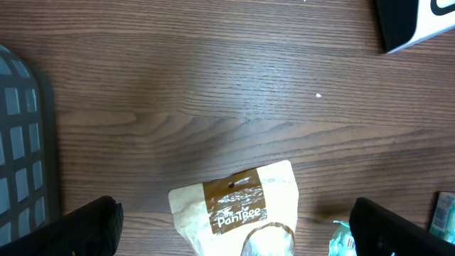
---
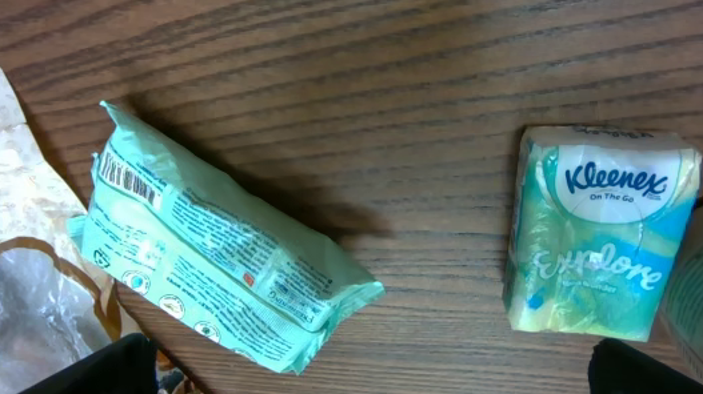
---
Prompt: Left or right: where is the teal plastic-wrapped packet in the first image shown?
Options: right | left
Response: right

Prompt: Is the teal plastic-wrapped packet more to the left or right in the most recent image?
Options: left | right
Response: left

